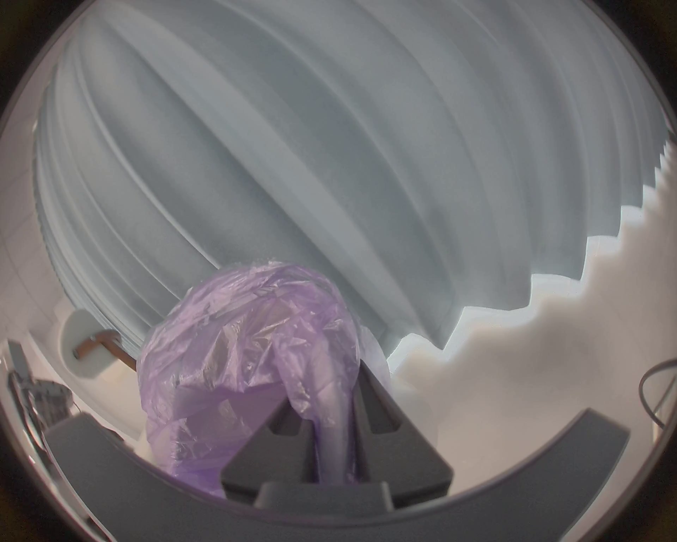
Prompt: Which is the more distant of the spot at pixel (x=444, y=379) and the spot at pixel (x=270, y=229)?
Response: the spot at pixel (x=444, y=379)

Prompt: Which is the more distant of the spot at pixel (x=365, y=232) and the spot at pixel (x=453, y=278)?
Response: the spot at pixel (x=453, y=278)

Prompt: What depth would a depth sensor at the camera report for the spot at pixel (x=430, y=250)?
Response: 29.0 centimeters

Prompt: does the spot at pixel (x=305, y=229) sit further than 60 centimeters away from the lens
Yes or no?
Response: no

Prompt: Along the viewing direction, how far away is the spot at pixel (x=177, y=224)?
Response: 22.8 centimeters

